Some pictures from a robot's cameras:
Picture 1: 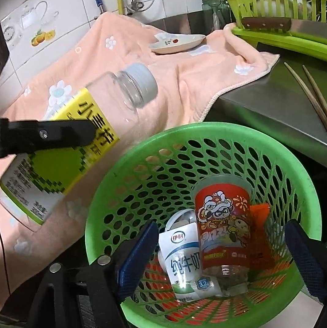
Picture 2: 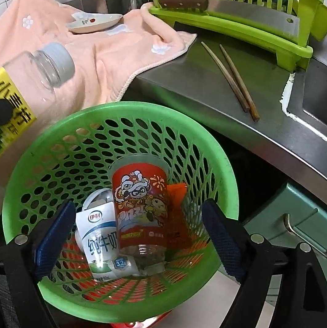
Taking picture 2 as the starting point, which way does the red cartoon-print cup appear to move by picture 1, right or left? right
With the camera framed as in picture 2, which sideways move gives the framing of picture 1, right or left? left
